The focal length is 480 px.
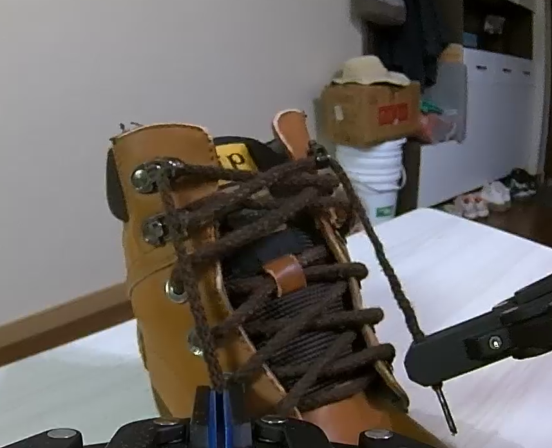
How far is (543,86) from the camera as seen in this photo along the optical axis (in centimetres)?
283.5

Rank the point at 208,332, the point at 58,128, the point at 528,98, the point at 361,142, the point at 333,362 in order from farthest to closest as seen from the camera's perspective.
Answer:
the point at 528,98, the point at 361,142, the point at 58,128, the point at 333,362, the point at 208,332

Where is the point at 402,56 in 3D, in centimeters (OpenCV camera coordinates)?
(65.1, -86.2, 228.7)

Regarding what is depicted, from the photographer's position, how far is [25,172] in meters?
1.40

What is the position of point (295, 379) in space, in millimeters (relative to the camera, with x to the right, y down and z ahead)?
(8, 59, 176)

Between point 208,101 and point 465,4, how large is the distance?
180.5 centimetres

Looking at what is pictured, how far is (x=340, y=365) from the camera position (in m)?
0.19

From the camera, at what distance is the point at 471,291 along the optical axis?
0.48 m

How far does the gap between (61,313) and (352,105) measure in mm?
1452

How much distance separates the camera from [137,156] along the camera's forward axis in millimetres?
192

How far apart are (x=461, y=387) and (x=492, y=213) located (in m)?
2.49

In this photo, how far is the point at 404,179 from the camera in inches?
88.73

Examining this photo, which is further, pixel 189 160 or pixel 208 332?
pixel 189 160

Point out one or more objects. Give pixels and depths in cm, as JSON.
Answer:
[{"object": "tan leather boot", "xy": [189, 270], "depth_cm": 15.0}]

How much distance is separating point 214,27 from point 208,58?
125 mm

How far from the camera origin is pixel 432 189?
2.33 metres

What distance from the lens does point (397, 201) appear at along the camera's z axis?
2331 mm

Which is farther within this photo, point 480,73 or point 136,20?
point 480,73
